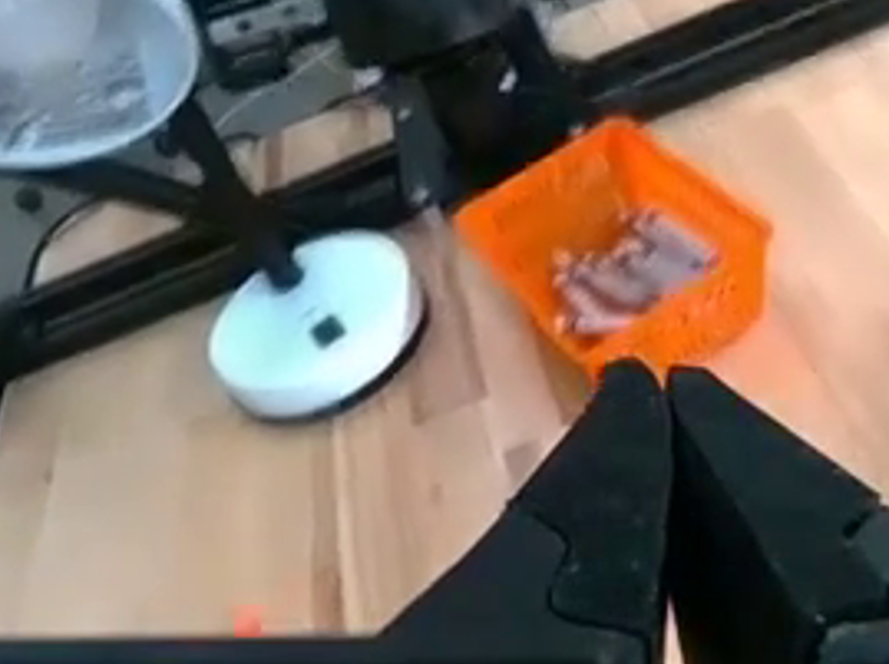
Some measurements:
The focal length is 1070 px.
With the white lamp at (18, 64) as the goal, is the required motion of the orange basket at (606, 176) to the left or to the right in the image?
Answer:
left
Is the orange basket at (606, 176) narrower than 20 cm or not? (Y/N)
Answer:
Y
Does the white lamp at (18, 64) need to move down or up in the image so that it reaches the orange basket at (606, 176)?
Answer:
down
